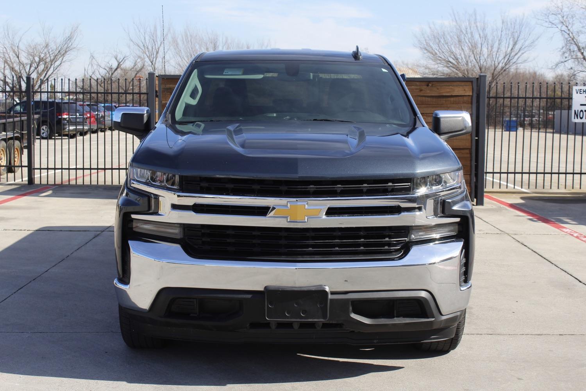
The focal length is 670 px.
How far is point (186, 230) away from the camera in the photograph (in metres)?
3.59

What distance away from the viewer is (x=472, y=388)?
3.84 m

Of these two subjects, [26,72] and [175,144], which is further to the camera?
[26,72]

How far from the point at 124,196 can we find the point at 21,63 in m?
42.3

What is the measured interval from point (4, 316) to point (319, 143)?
9.35 feet

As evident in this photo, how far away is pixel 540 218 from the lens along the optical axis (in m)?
9.90

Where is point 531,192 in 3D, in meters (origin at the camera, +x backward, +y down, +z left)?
(-12.98, -0.06, -4.61)

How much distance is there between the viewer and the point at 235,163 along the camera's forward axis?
357cm

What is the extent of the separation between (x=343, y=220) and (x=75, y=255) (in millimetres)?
4371

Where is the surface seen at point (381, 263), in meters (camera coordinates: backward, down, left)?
(-3.53, 0.36, -0.46)

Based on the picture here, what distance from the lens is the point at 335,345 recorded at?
4465 millimetres

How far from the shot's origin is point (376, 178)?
11.6 feet

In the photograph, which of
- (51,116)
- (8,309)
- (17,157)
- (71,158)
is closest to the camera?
(8,309)

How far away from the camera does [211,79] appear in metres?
5.12

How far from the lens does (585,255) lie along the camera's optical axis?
294 inches

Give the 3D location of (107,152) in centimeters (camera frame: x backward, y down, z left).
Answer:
(-2266, -146, 626)

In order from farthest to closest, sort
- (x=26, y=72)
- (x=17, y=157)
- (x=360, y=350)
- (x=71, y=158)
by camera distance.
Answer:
(x=26, y=72), (x=71, y=158), (x=17, y=157), (x=360, y=350)

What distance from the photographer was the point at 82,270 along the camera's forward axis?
6.48 meters

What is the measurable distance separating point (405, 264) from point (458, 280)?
1.26 ft

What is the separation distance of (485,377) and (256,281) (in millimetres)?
1583

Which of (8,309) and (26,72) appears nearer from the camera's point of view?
(8,309)

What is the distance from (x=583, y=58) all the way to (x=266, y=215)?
45.5 m

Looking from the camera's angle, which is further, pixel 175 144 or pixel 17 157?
pixel 17 157
